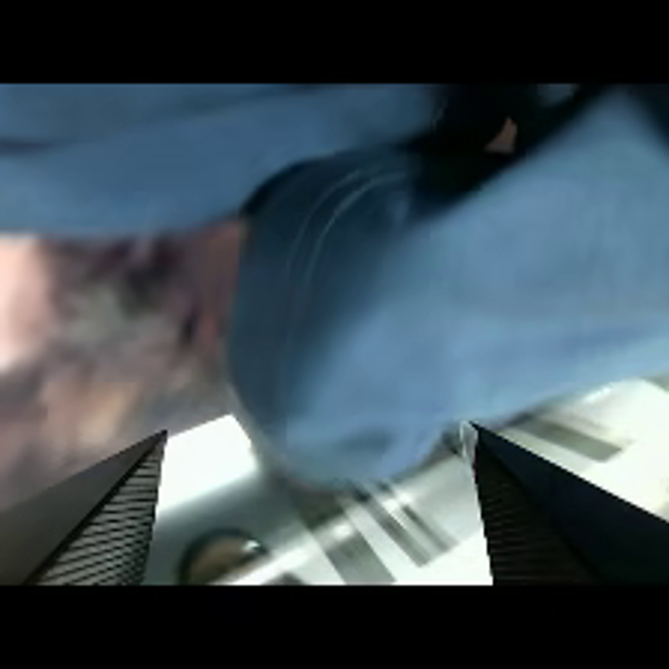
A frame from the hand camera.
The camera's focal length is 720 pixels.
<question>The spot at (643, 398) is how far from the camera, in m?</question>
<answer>0.348m</answer>
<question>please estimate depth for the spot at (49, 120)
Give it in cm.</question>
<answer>15.9cm</answer>
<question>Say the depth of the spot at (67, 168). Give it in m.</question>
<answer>0.166m</answer>
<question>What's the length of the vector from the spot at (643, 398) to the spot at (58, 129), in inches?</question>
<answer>11.7in</answer>
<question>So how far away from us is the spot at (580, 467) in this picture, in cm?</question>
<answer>34.4cm</answer>
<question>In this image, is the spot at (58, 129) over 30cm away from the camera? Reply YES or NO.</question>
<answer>NO</answer>
